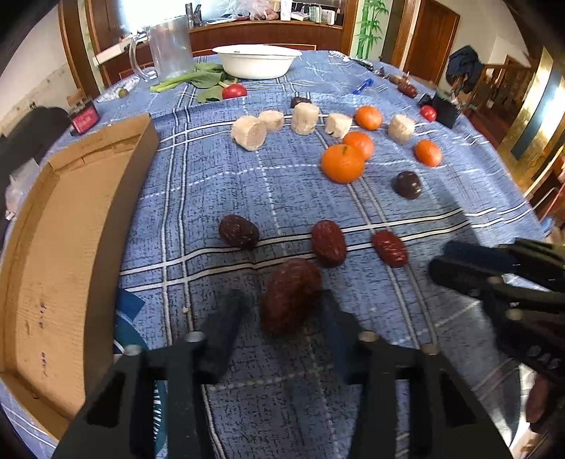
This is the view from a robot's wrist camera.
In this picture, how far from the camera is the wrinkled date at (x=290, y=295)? Roughly 4.2 inches.
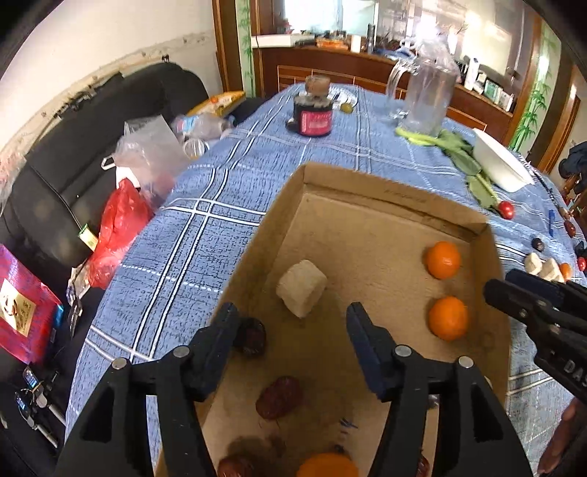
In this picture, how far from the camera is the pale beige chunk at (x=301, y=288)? Roughly 5.5 inches.
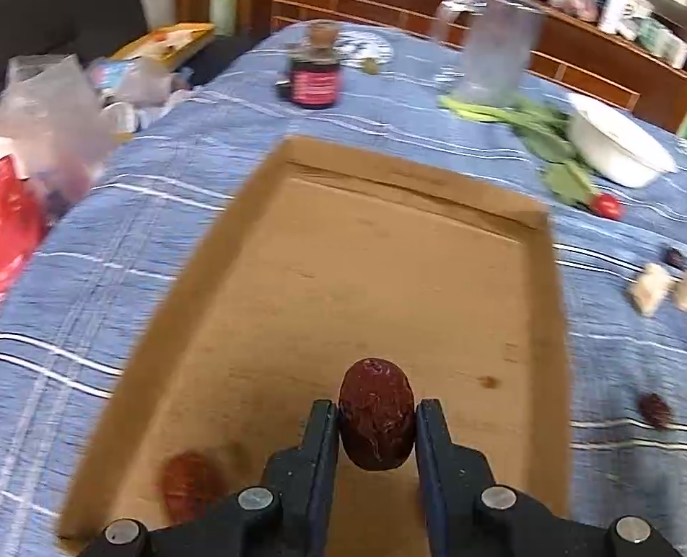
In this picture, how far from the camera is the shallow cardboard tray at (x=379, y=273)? Roughly 11.3 inches.
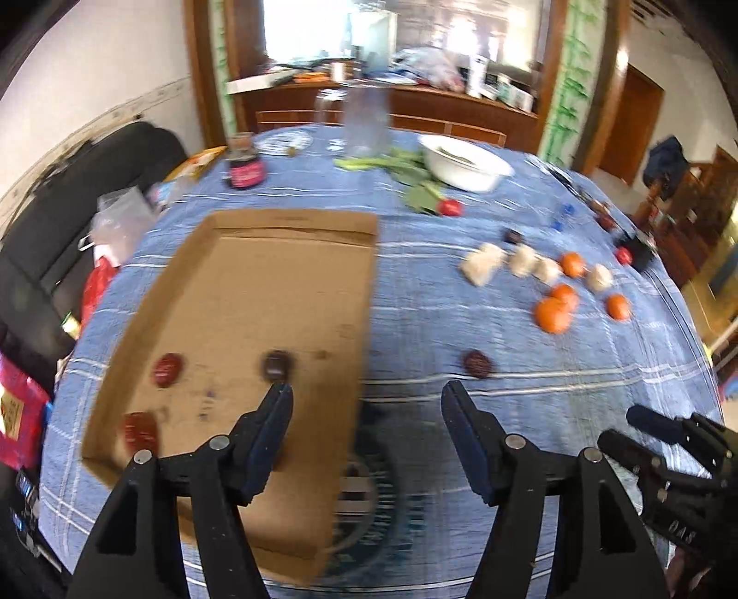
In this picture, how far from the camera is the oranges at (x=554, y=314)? Roughly 8.9 inches.
